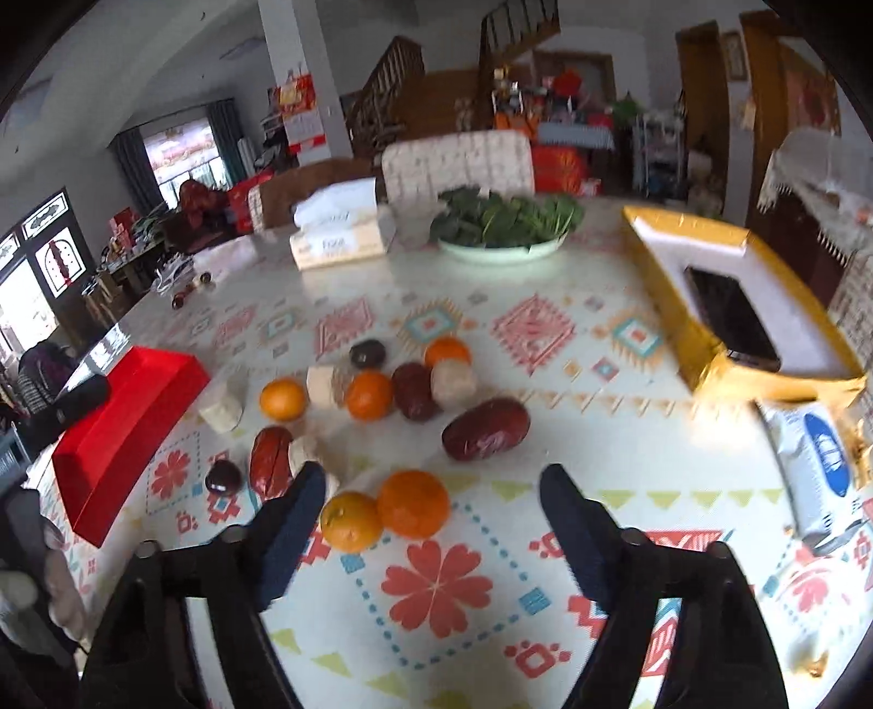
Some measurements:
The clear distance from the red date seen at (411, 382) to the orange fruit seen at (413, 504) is 4.9 cm.
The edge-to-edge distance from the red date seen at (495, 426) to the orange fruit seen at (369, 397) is 4.5 cm.
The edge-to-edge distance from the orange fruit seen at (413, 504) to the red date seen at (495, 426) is 2.1 cm.
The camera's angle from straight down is 50 degrees.
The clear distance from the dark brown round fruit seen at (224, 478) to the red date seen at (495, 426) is 14.3 cm.
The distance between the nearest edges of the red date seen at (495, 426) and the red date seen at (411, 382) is 2.6 cm.
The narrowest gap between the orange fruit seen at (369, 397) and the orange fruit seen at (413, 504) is 5.7 cm.
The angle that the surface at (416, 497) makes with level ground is 15 degrees.
